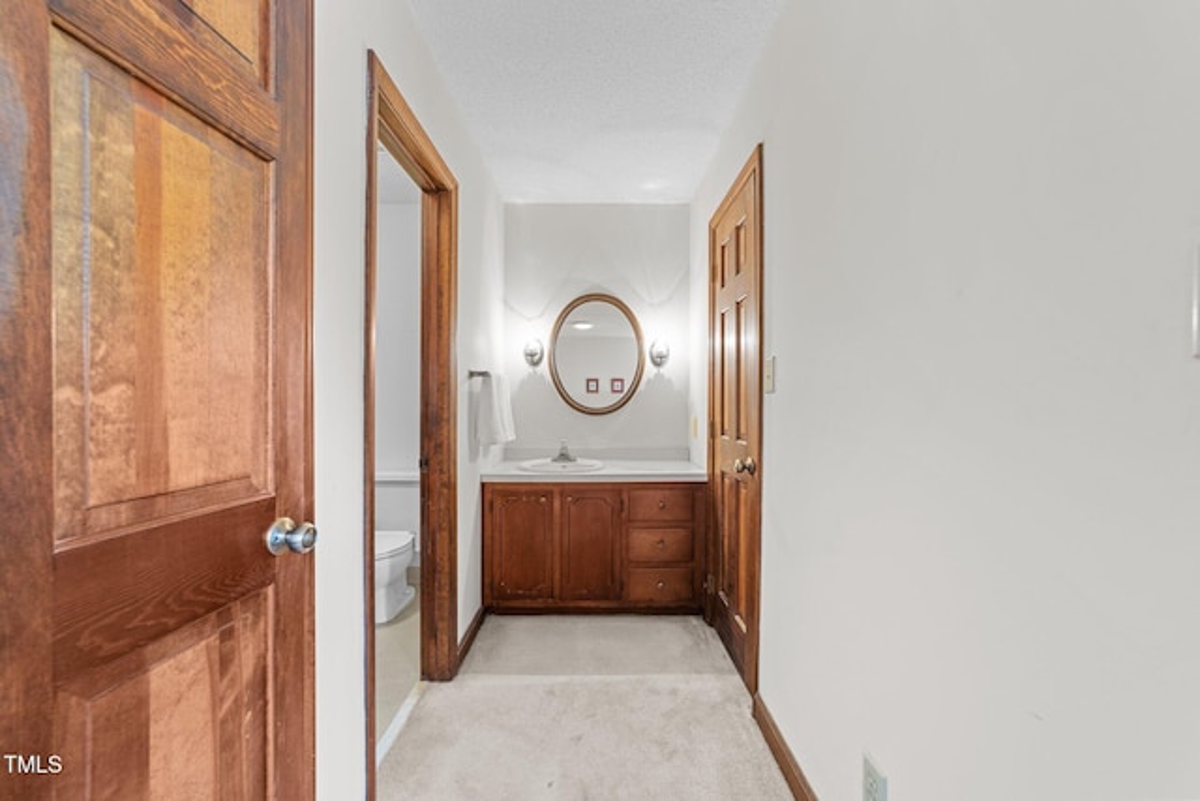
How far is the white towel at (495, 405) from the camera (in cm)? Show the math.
Edge pixels: (487, 372), (497, 445)
Physical size ~ 38.0 cm
Size in the image = sqrt((497 - 487)**2 + (445 - 372)**2) = 74 px
Focal length ~ 600 px
Depth = focal length * physical size / size in the image = 600 * 38.0 / 74 = 308.1 cm
